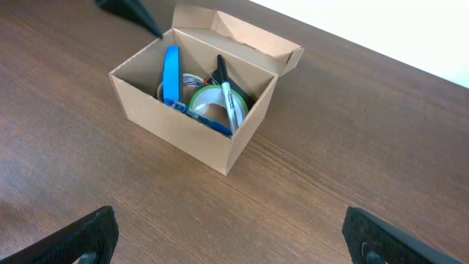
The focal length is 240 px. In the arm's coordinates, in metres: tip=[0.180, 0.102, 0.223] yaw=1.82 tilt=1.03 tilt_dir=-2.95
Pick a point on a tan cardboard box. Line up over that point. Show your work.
Tan cardboard box: at (261, 62)
Spot straight below the gripper: below the picture
Gap right in the picture: about 0.059 m
Gap up in the picture: about 0.280 m
Picture right, in the arm's axes = (cos(yaw), sin(yaw)) = (cos(1.82), sin(1.82)) = (-0.247, 0.969)
Picture up, in the arm's axes = (-sin(yaw), cos(yaw)) = (-0.969, -0.247)
Move = gap right * picture right + gap up * picture up = 0.059 * (-0.247, 0.969) + 0.280 * (-0.969, -0.247) = (-0.286, -0.012) m
Target = tip + move = (0.180, 0.102) + (-0.286, -0.012) = (-0.106, 0.090) m
Distance to move = sqrt((-0.286)^2 + (-0.012)^2) = 0.286 m
Lined up to begin with (within 0.02 m)? 0.286 >= 0.02, so no
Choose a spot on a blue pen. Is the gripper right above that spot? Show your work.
Blue pen: at (176, 105)
Spot straight below the gripper: below the picture
Gap right in the picture: about -0.062 m
Gap up in the picture: about 0.184 m
Picture right, in the arm's axes = (cos(yaw), sin(yaw)) = (cos(1.82), sin(1.82)) = (-0.247, 0.969)
Picture up, in the arm's axes = (-sin(yaw), cos(yaw)) = (-0.969, -0.247)
Move = gap right * picture right + gap up * picture up = -0.062 * (-0.247, 0.969) + 0.184 * (-0.969, -0.247) = (-0.163, -0.106) m
Target = tip + move = (0.180, 0.102) + (-0.163, -0.106) = (0.017, -0.004) m
Distance to move = sqrt((-0.163)^2 + (-0.106)^2) = 0.194 m
Lined up (within 0.02 m)? 0.194 >= 0.02, so no
